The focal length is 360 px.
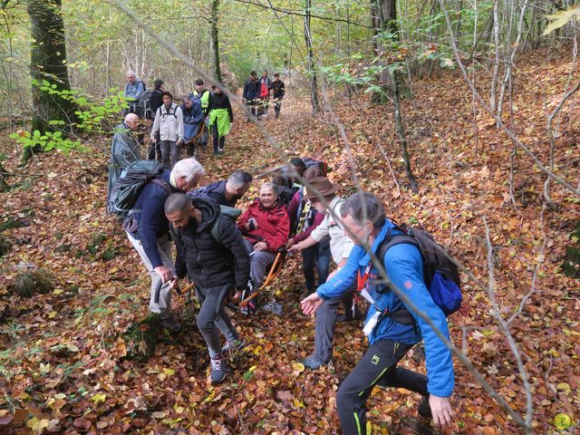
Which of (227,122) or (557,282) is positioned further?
(227,122)

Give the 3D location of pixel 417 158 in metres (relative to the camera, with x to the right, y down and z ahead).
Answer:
(2.67, -1.24, 7.52)

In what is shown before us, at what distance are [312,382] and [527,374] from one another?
2.23 metres

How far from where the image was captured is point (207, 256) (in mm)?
3492

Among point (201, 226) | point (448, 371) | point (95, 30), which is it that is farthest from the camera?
point (95, 30)

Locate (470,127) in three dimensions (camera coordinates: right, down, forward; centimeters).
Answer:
(392, -196, 779)

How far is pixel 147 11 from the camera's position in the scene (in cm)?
1338

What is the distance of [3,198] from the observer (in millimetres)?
7926

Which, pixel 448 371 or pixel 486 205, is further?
pixel 486 205

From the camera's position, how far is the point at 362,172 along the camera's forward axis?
7668mm

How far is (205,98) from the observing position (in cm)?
1045

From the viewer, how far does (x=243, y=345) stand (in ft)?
13.9

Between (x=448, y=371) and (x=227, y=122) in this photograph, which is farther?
(x=227, y=122)

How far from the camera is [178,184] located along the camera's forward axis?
3.69m

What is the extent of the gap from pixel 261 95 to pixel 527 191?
11.7 metres

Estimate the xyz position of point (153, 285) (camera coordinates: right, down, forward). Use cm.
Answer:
(-157, 78, 413)

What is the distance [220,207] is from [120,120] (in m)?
6.74

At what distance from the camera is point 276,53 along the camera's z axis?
20844 mm

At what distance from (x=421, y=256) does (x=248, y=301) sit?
2.66m

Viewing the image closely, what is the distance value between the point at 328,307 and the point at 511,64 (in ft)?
10.2

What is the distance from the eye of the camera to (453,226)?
18.8 ft

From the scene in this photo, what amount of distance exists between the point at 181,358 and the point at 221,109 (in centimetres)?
777

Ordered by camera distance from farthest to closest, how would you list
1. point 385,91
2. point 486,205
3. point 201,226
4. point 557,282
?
1. point 385,91
2. point 486,205
3. point 557,282
4. point 201,226
